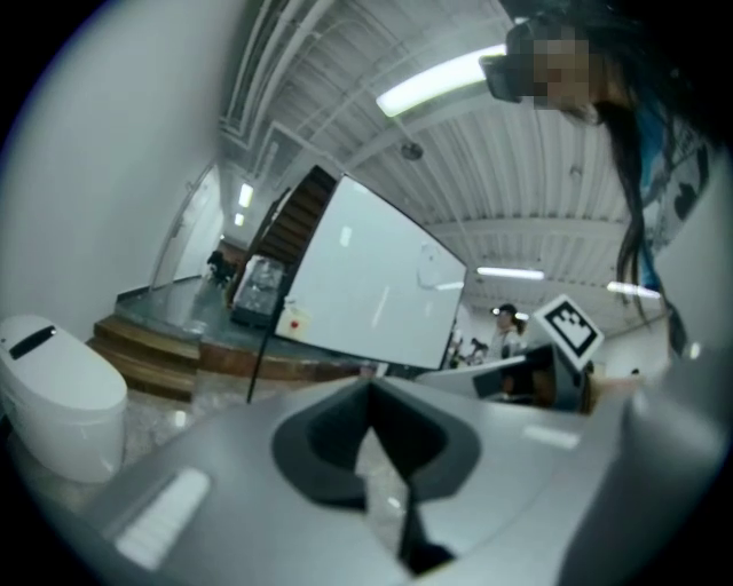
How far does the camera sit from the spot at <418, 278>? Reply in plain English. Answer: The camera is separated from the spot at <418, 278> by 110.4 centimetres.
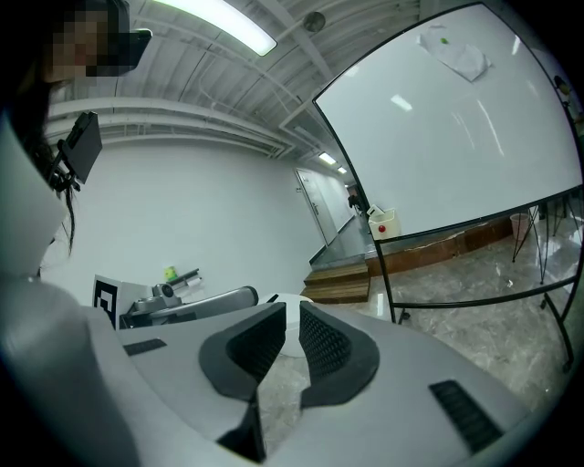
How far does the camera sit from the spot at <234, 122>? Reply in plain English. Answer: The camera is separated from the spot at <234, 122> by 133.4 centimetres.
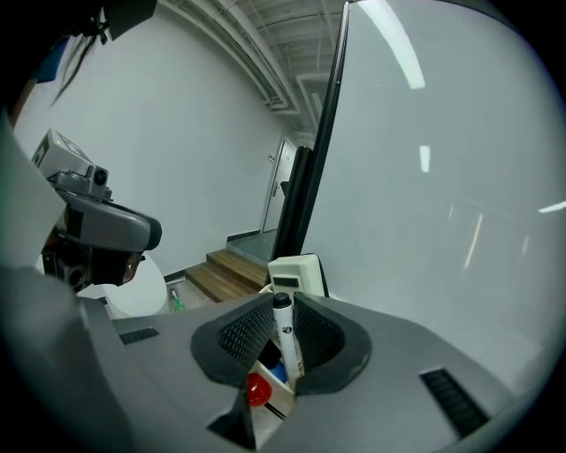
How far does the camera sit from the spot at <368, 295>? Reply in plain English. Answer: The camera is separated from the spot at <368, 295> by 12.7 centimetres.
